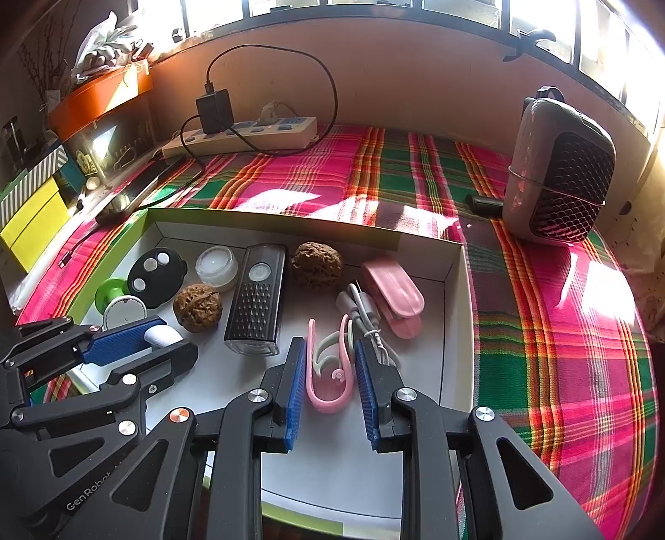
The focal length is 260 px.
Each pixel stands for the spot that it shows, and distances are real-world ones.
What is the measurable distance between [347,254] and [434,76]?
13.48 inches

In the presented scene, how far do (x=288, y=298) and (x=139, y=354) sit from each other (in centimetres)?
10.4

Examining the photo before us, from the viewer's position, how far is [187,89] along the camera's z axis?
363 mm

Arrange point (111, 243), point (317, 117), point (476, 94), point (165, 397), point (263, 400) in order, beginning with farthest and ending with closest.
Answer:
point (317, 117) > point (476, 94) > point (111, 243) > point (165, 397) > point (263, 400)

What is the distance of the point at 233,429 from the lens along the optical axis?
60 mm

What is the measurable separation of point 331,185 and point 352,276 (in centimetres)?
12.1

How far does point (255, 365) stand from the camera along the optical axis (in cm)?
12.8

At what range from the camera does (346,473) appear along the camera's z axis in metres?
0.091

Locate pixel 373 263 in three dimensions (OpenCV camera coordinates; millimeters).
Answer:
(23, -4, 146)

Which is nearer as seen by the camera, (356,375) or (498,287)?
(356,375)

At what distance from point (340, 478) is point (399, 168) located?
0.945 ft

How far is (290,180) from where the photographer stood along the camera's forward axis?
256 mm

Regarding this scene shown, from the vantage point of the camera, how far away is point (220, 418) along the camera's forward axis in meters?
0.069

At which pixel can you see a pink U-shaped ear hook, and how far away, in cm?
(325,396), 11.0 cm

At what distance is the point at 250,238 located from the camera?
0.572ft

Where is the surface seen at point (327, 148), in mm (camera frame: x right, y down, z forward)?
(-6, -156, 309)

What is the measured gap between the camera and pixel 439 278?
156 millimetres

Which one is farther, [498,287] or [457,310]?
[498,287]
